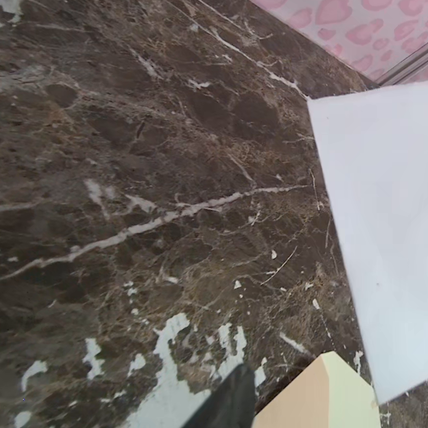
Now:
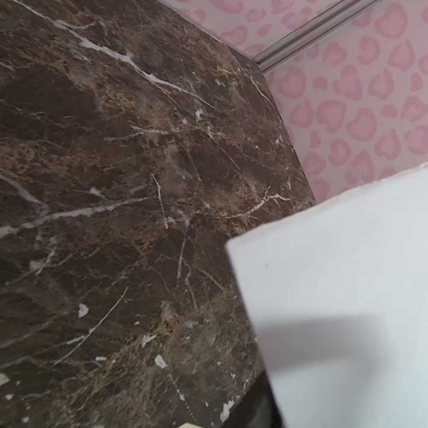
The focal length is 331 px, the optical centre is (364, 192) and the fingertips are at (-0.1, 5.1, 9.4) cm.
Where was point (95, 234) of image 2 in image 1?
[279, 206]
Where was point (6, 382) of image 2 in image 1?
[239, 286]
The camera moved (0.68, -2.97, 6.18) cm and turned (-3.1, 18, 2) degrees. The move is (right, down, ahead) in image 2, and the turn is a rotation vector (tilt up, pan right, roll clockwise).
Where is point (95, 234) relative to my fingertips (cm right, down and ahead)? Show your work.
In image 1: (279, 206)
Lens distortion: small
With the camera's turn undone = (279, 206) rotated by (3.1, -18, -2) degrees = (154, 194)
Parallax in x = 154 − 95 = 59 px
Pixels from centre = 154 − 364 = -210 px
Depth = (focal length × move right − pixels from centre × move ahead) ÷ parallax = (331 × 0.68 − (-210) × 6.18) ÷ 59 = (225.08 − (-1297.8)) ÷ 59 = 1522.88 ÷ 59 = 25.8 cm
Right of the camera ≈ -20.9 cm
Down from the camera ≈ 3.1 cm
From the fingertips = (right, down, depth) − fingertips = (-20.9, 3.1, 25.8) − (-0.1, 5.1, 9.4) = (-20.8, -2.0, 16.4) cm
Between the fingers? no
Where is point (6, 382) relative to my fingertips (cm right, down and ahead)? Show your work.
In image 1: (239, 286)
Lens distortion: small
With the camera's turn undone = (239, 286) rotated by (3.1, -18, -2) degrees = (106, 290)
Parallax in x = 106 − 6 = 100 px
Pixels from centre = 106 − 364 = -258 px
Depth = (focal length × move right − pixels from centre × move ahead) ÷ parallax = (331 × 0.68 − (-258) × 6.18) ÷ 100 = (225.08 − (-1594.44)) ÷ 100 = 1819.52 ÷ 100 = 18.2 cm
Right of the camera ≈ -19.8 cm
Down from the camera ≈ 9.8 cm
From the fingertips = (right, down, depth) − fingertips = (-19.8, 9.8, 18.2) − (-0.1, 5.1, 9.4) = (-19.7, 4.7, 8.8) cm
Between the fingers? no
